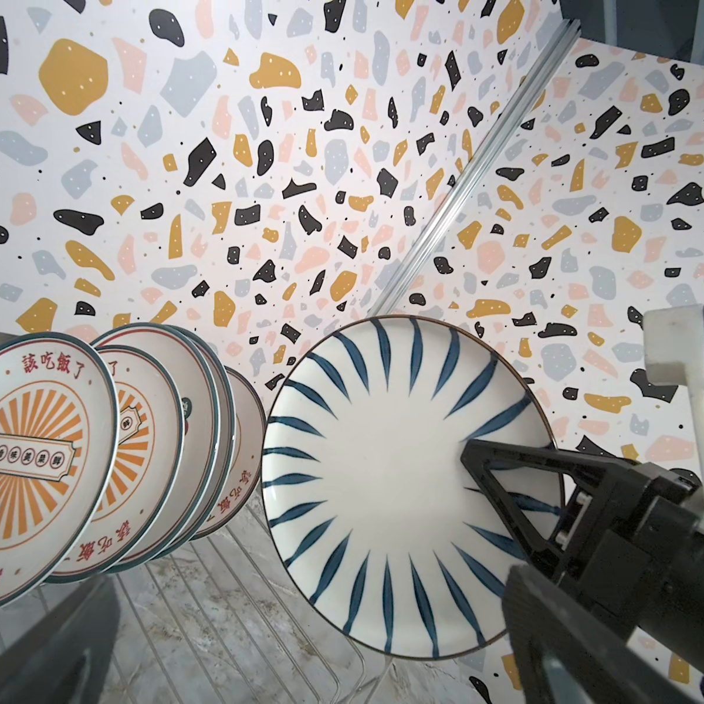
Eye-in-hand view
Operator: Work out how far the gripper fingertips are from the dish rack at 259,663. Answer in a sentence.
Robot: It measures 36.4 cm.
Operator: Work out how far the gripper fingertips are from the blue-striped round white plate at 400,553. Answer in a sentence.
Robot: It measures 18.4 cm.
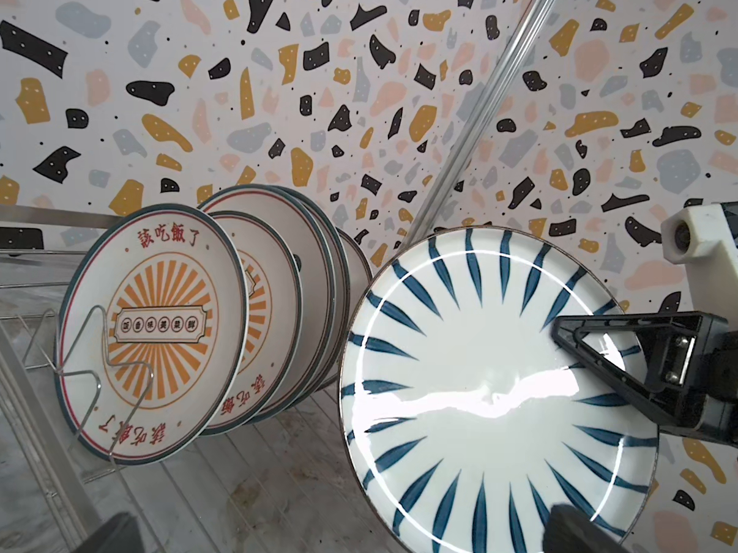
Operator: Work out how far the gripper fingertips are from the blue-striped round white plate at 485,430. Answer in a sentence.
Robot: It measures 20.5 cm.
